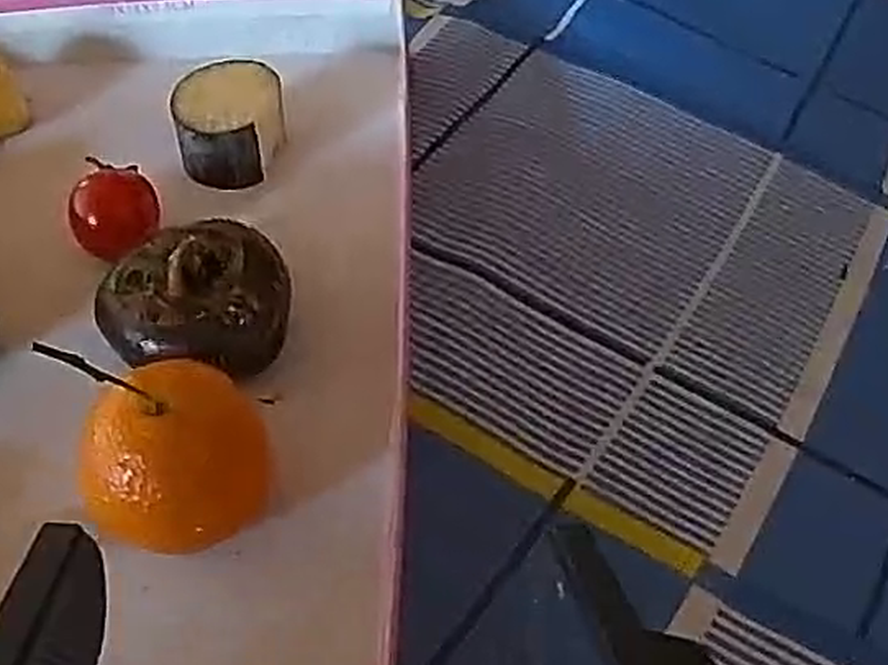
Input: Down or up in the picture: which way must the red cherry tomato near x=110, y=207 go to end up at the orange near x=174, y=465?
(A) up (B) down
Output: B
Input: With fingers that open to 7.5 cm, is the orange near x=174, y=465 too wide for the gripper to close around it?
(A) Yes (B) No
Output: B
